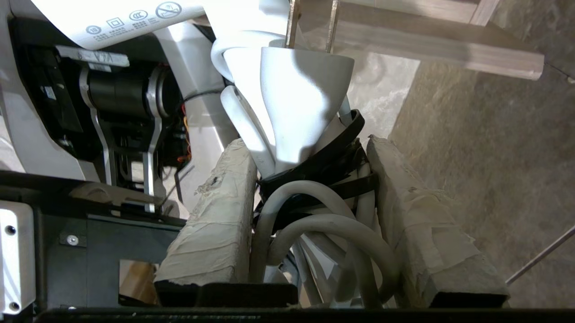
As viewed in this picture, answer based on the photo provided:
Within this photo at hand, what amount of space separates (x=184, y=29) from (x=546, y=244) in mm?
540

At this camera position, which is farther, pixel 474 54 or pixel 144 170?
pixel 144 170

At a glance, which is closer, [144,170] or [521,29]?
[521,29]

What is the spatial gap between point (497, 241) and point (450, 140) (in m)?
0.199

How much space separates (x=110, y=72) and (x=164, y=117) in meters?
0.124

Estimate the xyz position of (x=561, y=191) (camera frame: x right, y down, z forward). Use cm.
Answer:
(27.5, 3.1, 28.3)

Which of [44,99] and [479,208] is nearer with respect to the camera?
[479,208]

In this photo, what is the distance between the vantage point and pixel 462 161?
45.9cm

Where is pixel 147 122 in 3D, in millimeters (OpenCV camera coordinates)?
(-298, -81, 600)

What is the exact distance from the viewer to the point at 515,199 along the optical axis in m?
0.341

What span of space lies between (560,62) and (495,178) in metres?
0.151

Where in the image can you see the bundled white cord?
[325,224]

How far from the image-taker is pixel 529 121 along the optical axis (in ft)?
1.099

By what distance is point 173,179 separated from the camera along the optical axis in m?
0.704

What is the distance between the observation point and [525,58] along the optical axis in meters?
0.255

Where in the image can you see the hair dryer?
(300, 89)

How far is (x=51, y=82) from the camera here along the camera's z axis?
0.543m

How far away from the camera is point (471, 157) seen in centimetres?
43.7

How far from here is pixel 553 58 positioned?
315mm
